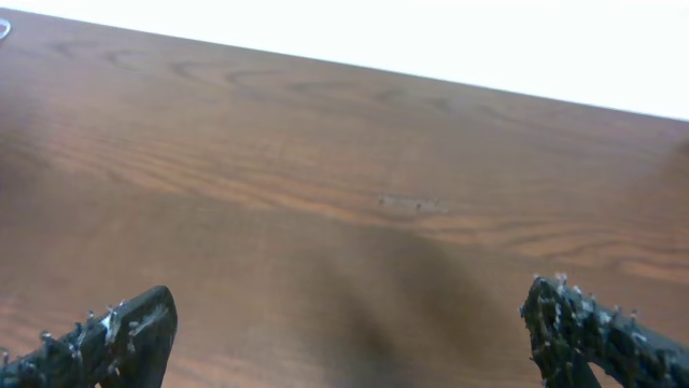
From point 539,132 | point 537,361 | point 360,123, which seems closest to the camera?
point 537,361

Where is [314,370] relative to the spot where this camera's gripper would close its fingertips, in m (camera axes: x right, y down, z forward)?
(-0.021, 0.106, 0.180)

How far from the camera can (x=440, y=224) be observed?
15.26 inches

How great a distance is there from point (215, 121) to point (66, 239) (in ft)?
0.720

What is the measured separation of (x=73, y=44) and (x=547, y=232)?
2.458ft

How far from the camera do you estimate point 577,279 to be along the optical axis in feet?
1.170

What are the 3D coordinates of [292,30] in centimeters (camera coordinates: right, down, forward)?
(-8.3, -27.2, 58.8)

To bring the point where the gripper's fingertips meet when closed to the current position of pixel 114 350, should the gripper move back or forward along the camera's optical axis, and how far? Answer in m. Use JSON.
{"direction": "back", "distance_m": 0.024}

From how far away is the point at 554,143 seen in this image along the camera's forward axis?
0.514 meters

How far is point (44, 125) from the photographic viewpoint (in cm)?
43.2

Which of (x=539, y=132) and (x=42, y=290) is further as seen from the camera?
(x=539, y=132)

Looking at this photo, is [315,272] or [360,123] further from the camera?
[360,123]

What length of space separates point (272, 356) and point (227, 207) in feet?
0.538

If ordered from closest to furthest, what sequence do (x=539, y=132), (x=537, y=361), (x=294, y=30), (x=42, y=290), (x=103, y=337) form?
(x=103, y=337) < (x=537, y=361) < (x=42, y=290) < (x=539, y=132) < (x=294, y=30)

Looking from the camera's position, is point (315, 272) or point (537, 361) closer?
point (537, 361)

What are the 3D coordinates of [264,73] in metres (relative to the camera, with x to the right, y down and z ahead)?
(-0.124, -0.190, 0.562)

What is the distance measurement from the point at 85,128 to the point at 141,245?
210 mm

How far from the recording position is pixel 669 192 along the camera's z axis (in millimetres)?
466

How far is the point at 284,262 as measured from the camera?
337 mm

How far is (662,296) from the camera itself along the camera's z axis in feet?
1.157

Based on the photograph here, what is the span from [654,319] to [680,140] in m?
0.389

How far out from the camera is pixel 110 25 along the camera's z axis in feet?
2.038

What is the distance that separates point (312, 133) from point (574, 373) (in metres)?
0.423

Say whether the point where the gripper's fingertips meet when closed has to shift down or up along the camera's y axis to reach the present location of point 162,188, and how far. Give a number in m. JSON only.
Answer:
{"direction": "up", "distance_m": 0.039}

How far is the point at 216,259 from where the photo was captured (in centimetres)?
33.3

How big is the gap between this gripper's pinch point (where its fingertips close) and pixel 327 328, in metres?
0.220

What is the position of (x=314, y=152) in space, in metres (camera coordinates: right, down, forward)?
(-0.034, -0.051, 0.448)
